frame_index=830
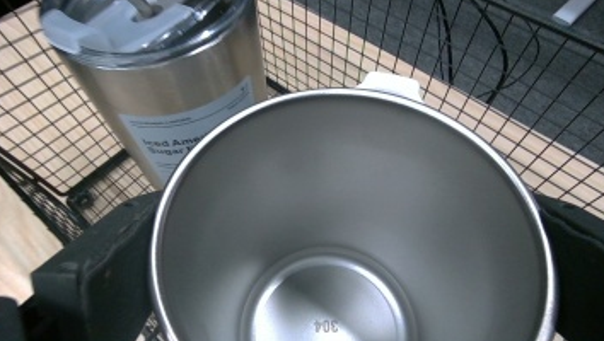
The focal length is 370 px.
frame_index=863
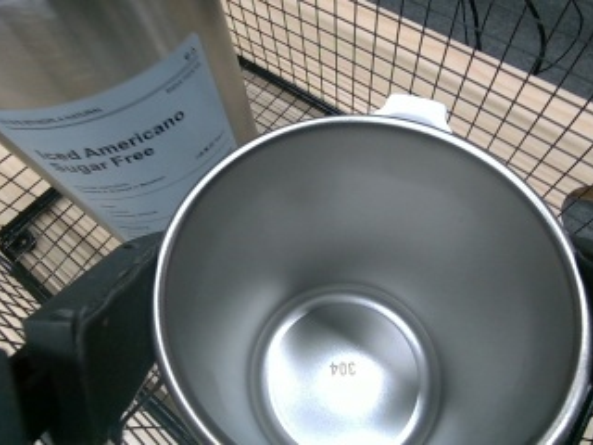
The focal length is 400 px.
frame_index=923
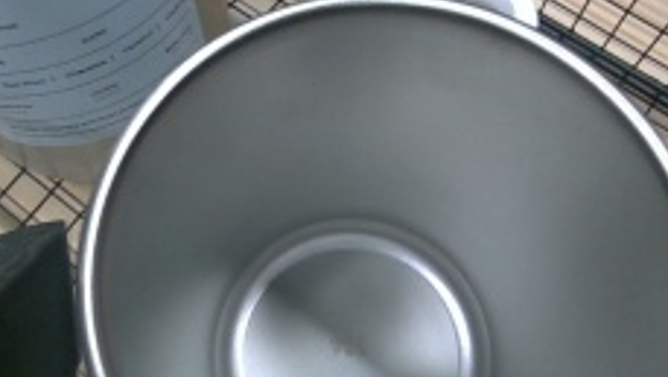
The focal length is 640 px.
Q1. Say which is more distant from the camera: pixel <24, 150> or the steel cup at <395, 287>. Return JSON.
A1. {"value": "pixel <24, 150>"}

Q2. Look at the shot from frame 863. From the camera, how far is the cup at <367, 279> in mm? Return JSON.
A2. {"value_mm": 119}

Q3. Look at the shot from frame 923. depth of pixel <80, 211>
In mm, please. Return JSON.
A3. {"value_mm": 206}

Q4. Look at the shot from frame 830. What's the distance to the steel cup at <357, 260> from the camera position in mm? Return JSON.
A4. {"value_mm": 121}

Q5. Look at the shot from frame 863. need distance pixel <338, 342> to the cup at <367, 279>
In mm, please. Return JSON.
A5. {"value_mm": 20}

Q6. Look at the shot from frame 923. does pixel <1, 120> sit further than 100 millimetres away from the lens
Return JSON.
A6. {"value": true}

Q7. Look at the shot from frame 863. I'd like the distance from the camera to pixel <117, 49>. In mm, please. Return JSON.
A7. {"value_mm": 101}

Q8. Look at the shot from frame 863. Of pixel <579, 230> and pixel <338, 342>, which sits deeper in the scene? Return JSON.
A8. {"value": "pixel <579, 230>"}

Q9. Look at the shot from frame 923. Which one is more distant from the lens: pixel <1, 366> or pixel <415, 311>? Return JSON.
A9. {"value": "pixel <415, 311>"}

